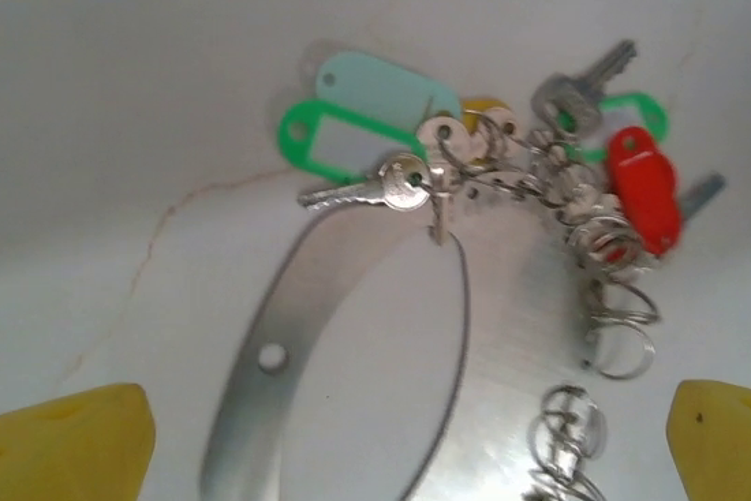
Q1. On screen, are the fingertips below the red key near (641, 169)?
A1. yes

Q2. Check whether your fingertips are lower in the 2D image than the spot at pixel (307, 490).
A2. no

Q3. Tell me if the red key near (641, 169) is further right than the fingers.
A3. yes

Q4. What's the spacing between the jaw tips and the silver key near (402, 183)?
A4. 9.2 centimetres

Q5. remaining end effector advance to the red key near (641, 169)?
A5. 11.3 centimetres

